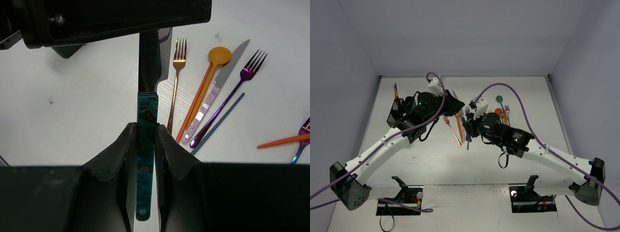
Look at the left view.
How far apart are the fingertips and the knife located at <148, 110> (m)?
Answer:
0.02 m
